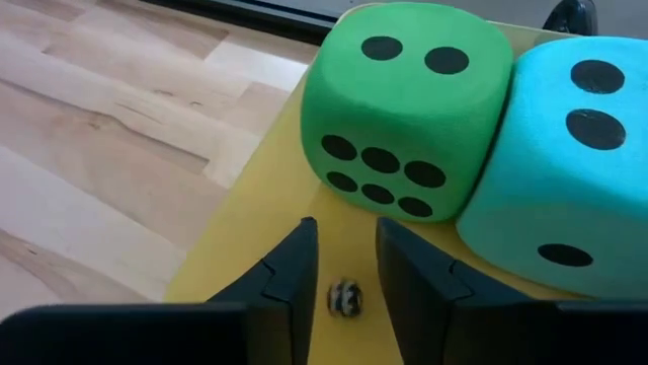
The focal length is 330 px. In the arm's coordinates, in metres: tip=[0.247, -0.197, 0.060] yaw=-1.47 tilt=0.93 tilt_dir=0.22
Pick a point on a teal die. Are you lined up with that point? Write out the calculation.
Teal die: pixel (557, 173)
Going straight down, the gripper lands at: (364, 289)
Gap right in the image ≈ 0.067 m
Gap up in the image ≈ 0.015 m
Image right, in the arm's axes = (cos(yaw), sin(yaw)) = (cos(-1.47), sin(-1.47)) = (0.101, -0.995)
Image up, in the arm's axes = (-sin(yaw), cos(yaw)) = (0.995, 0.101)
Move = gap right × image right + gap up × image up = 0.067 × (0.101, -0.995) + 0.015 × (0.995, 0.101) = (0.022, -0.065) m
Goal = tip + move = (0.247, -0.197) + (0.022, -0.065) = (0.269, -0.262) m
Distance to move = √(0.022² + (-0.065)²) = 0.069 m
Lined up (within 0.02 m)? 0.069 ≥ 0.02, so no
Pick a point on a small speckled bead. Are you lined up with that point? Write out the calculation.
Small speckled bead: pixel (344, 297)
Going straight down, the gripper lands at: (364, 289)
Gap right in the image ≈ -0.010 m
Gap up in the image ≈ -0.005 m
Image right, in the arm's axes = (cos(yaw), sin(yaw)) = (cos(-1.47), sin(-1.47)) = (0.101, -0.995)
Image up, in the arm's axes = (-sin(yaw), cos(yaw)) = (0.995, 0.101)
Move = gap right × image right + gap up × image up = -0.010 × (0.101, -0.995) + (-0.005) × (0.995, 0.101) = (-0.006, 0.009) m
Goal = tip + move = (0.247, -0.197) + (-0.006, 0.009) = (0.241, -0.188) m
Distance to move = √((-0.006)² + 0.009²) = 0.011 m
Lined up (within 0.02 m)? 0.011 < 0.02, so yes
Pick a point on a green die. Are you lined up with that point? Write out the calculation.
Green die: pixel (406, 112)
Going straight down, the gripper lands at: (364, 289)
Gap right in the image ≈ 0.022 m
Gap up in the image ≈ 0.043 m
Image right, in the arm's axes = (cos(yaw), sin(yaw)) = (cos(-1.47), sin(-1.47)) = (0.101, -0.995)
Image up, in the arm's axes = (-sin(yaw), cos(yaw)) = (0.995, 0.101)
Move = gap right × image right + gap up × image up = 0.022 × (0.101, -0.995) + 0.043 × (0.995, 0.101) = (0.045, -0.018) m
Goal = tip + move = (0.247, -0.197) + (0.045, -0.018) = (0.292, -0.215) m
Distance to move = √(0.045² + (-0.018)²) = 0.048 m
Lined up (within 0.02 m)? 0.048 ≥ 0.02, so no
